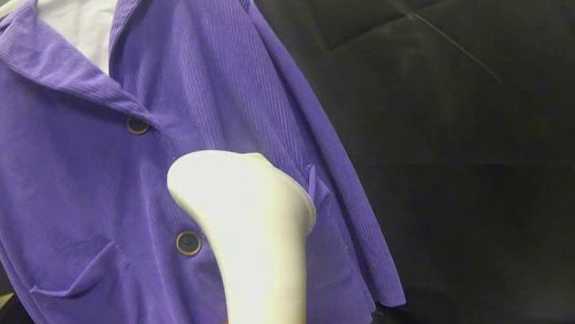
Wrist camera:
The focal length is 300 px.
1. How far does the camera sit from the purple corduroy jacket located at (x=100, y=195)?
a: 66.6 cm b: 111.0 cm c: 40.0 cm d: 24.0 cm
d
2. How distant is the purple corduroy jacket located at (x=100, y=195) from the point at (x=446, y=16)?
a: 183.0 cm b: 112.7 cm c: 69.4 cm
c
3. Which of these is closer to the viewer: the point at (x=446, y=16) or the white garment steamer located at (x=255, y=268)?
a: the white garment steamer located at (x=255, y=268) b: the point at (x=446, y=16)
a
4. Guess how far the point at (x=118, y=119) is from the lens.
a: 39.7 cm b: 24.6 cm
b
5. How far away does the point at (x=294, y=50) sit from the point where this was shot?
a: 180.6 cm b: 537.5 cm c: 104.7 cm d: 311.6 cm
c
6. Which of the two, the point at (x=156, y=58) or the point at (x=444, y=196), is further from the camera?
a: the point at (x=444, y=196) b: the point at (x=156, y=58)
a
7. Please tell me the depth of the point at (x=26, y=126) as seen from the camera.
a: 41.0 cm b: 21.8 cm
b
